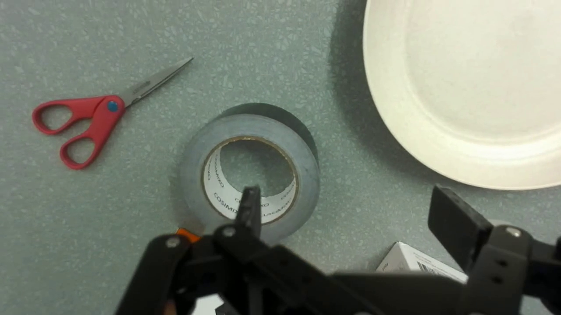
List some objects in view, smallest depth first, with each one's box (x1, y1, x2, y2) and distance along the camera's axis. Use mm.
1. white plate: [363, 0, 561, 190]; 269 mm
2. gray duct tape roll: [180, 103, 320, 244]; 278 mm
3. red scissors: [32, 57, 193, 169]; 300 mm
4. white box: [376, 242, 467, 283]; 308 mm

